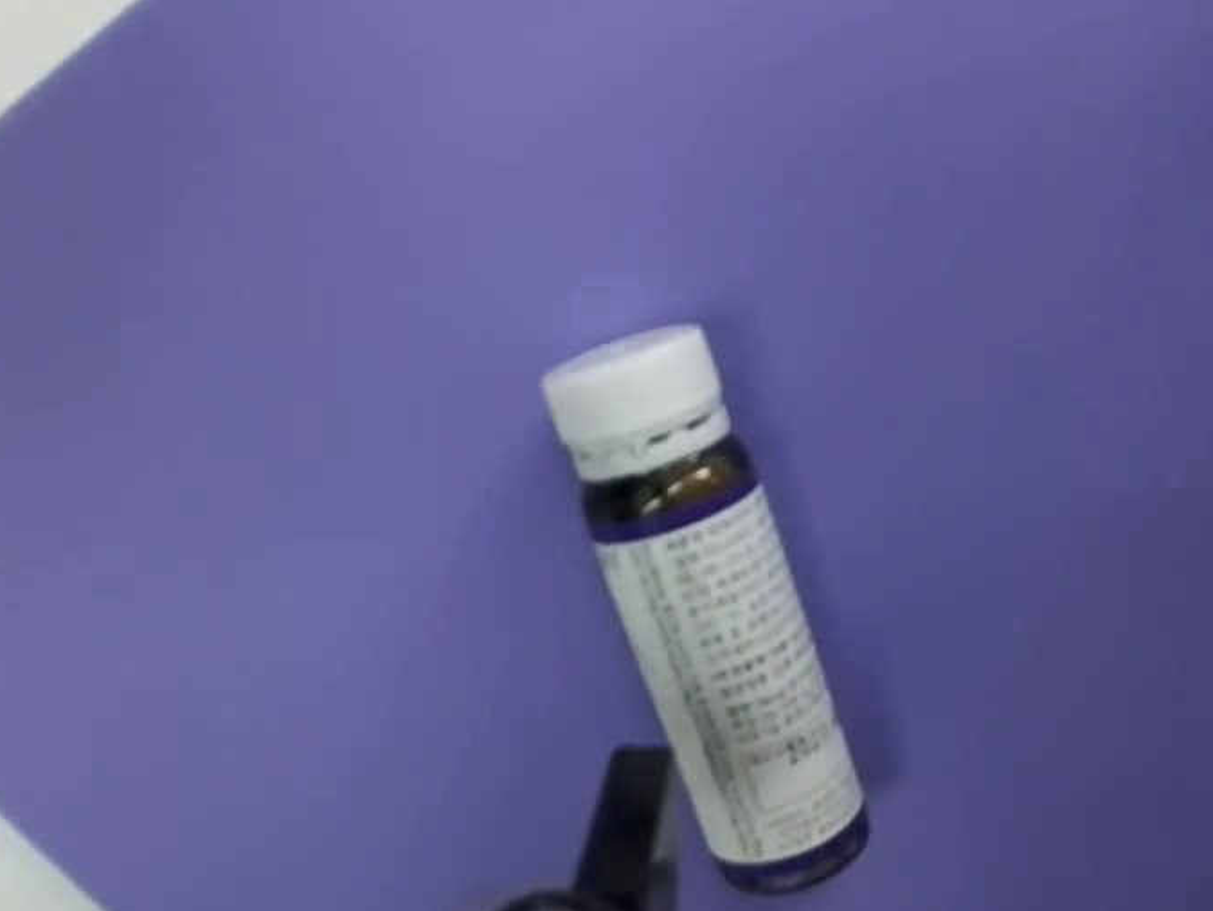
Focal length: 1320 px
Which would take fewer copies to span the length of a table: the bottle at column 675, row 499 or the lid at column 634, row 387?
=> The bottle.
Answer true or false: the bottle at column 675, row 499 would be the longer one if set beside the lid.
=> True.
